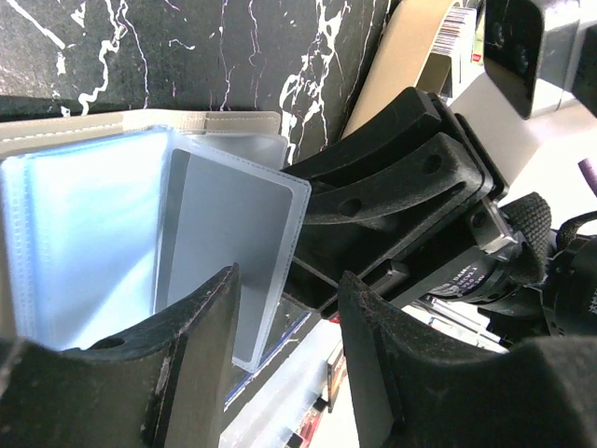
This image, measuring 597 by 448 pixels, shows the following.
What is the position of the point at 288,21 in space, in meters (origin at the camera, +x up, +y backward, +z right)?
(0.107, -0.189, -0.002)

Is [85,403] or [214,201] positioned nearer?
[85,403]

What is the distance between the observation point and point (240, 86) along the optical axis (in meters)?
0.179

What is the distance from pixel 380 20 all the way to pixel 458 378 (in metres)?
0.299

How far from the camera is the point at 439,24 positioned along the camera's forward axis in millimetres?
267

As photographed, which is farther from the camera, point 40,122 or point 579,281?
point 579,281

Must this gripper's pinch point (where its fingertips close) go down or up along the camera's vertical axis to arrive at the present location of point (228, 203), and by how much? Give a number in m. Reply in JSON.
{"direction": "up", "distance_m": 0.028}

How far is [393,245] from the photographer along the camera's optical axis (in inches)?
5.79

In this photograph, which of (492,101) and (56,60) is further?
(492,101)

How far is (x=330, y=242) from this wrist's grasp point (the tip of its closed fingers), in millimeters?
28

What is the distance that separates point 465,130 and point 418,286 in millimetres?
69

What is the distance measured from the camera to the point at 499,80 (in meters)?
0.146

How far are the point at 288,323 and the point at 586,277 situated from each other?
30.3cm

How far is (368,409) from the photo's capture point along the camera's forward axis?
0.085 meters

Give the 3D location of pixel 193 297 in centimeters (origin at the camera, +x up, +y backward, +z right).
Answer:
(-2.1, -10.6, -2.9)

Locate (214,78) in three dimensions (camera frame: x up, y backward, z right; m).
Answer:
(0.066, -0.163, -0.035)

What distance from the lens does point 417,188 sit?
0.129 m

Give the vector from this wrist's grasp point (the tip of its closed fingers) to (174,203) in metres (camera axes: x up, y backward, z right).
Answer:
(0.029, -0.001, -0.046)

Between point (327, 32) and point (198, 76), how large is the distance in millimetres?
109

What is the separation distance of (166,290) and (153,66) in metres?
0.094

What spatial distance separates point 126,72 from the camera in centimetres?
12.7

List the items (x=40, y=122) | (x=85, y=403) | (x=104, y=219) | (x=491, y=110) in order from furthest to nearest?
(x=491, y=110), (x=104, y=219), (x=40, y=122), (x=85, y=403)

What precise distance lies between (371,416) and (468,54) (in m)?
0.335

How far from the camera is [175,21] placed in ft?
0.441

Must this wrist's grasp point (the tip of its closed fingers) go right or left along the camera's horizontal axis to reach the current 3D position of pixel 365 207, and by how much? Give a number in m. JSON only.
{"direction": "right", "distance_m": 0.029}

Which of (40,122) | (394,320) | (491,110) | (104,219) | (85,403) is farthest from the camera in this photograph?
(491,110)

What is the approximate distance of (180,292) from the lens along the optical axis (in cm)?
16.3
